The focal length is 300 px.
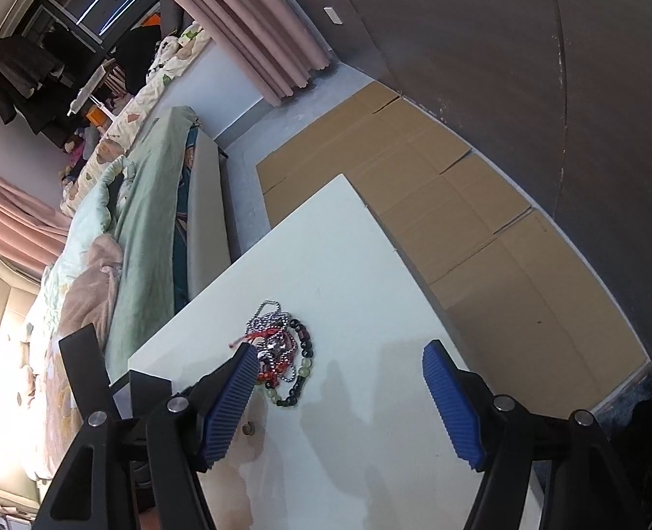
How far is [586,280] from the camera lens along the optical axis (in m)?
0.455

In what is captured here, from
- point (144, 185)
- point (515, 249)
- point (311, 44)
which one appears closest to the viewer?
point (515, 249)

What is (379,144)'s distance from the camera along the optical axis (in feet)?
3.140

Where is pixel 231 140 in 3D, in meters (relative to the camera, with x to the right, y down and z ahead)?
(-0.574, -0.743, 1.632)

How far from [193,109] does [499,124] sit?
5.066 ft

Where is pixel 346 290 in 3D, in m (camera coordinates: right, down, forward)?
(0.016, 0.020, 0.236)

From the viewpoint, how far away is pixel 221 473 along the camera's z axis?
0.226 metres

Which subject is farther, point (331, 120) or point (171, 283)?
point (331, 120)

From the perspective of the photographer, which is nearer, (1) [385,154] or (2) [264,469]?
(2) [264,469]

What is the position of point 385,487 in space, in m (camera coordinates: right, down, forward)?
(0.037, 0.145, 0.153)

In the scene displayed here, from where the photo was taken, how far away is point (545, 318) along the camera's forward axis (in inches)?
19.09

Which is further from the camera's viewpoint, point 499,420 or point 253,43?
point 253,43

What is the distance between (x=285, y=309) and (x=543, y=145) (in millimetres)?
547

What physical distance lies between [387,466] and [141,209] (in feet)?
2.722

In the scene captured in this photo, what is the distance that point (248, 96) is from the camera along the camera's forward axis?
4.867 ft

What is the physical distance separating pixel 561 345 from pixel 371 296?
50.5 cm

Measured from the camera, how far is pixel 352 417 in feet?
0.618

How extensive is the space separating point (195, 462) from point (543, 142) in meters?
0.638

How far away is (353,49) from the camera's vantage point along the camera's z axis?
42.19 inches

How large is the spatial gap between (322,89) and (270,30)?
1.409ft

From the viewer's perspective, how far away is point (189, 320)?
0.343 m

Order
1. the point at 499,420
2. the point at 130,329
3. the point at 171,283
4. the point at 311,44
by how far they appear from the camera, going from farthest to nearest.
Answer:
the point at 311,44, the point at 171,283, the point at 130,329, the point at 499,420

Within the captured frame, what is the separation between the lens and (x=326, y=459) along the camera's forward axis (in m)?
0.185
